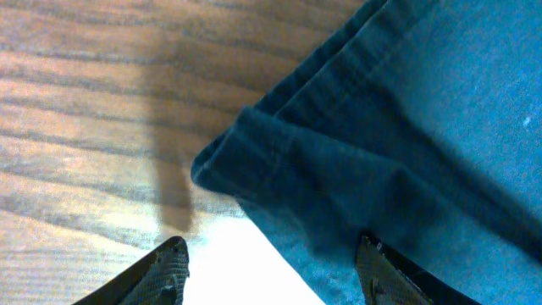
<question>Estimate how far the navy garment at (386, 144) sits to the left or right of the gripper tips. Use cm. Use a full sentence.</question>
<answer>The TCP must translate sideways to align with the navy garment at (386, 144), by 4.2 centimeters to the right.</answer>
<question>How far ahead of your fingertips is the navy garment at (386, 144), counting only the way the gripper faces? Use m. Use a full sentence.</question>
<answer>To be level with the navy garment at (386, 144), the gripper must still advance 0.020 meters.</answer>
